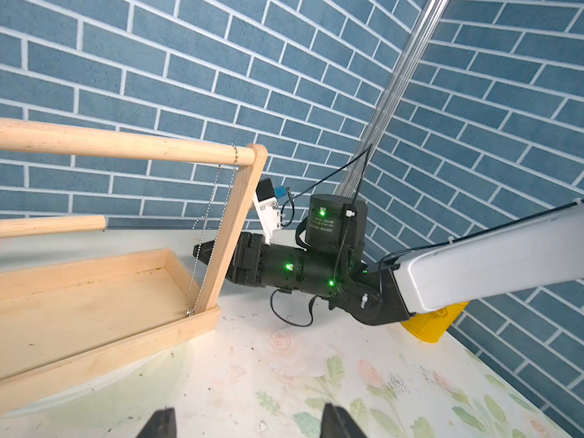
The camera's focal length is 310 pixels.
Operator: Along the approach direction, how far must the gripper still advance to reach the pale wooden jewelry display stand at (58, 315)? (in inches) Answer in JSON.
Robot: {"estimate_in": 9.1}
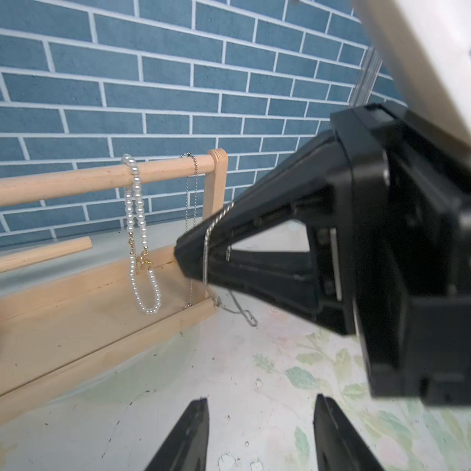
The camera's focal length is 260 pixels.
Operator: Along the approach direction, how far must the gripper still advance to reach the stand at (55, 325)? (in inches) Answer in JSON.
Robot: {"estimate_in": 8.9}
